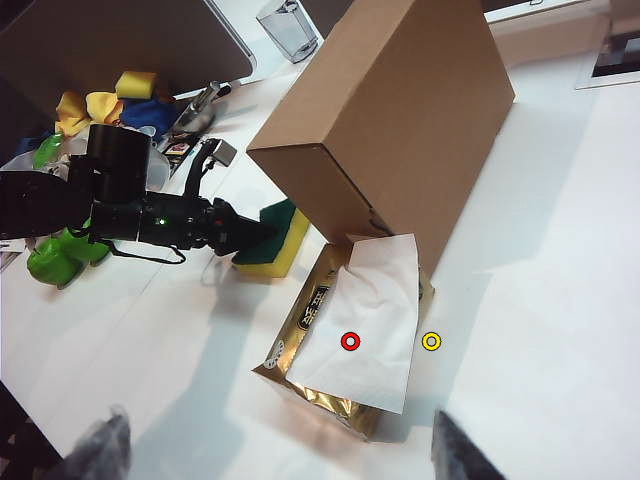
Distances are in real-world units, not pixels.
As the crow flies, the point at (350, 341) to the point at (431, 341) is 7.4 cm.
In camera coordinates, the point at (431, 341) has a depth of 36.7 cm.
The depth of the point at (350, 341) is 33.7 cm.
